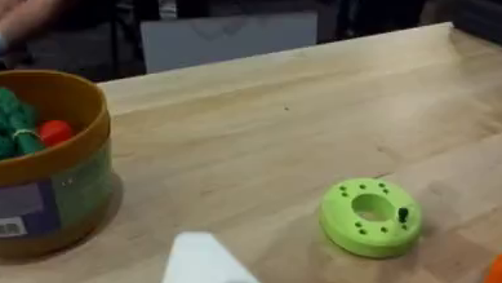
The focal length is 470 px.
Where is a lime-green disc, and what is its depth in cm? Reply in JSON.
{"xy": [371, 211], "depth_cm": 43.5}
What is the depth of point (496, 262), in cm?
32.9
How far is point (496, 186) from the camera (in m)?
0.487
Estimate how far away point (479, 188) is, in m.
0.483
